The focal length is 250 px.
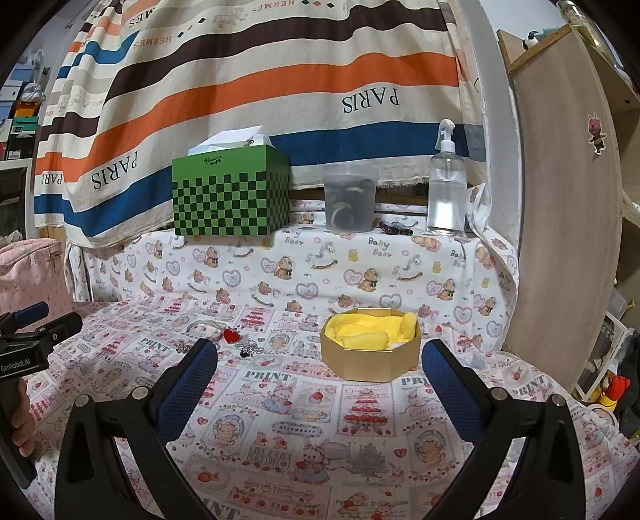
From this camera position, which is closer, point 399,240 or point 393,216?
point 399,240

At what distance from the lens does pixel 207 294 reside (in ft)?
1.39

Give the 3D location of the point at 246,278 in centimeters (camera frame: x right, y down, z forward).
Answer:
(-12.5, 1.5, 40.2)

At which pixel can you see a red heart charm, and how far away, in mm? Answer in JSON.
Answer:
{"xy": [231, 335], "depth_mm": 330}

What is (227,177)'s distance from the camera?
0.33 m

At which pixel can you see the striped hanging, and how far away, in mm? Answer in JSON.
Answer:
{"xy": [280, 80], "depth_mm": 358}

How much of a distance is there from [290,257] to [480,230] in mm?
316

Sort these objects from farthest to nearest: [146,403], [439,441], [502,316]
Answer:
[502,316], [439,441], [146,403]

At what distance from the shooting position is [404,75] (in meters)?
0.32

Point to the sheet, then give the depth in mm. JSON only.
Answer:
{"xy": [360, 264], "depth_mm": 369}

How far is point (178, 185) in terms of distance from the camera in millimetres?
341

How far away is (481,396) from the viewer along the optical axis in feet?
0.19

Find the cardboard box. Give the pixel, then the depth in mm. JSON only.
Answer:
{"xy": [372, 352], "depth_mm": 238}

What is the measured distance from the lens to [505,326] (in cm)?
33.4

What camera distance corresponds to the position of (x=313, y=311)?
402mm

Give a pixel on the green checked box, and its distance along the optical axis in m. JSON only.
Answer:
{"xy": [232, 192], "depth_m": 0.335}

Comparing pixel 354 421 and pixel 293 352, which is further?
pixel 293 352

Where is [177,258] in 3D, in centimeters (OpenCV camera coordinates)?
(-27.2, -2.1, 40.9)

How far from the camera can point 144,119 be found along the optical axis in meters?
0.32

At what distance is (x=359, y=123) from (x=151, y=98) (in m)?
0.42

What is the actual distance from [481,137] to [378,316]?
1.120 ft

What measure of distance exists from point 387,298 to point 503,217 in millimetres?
282
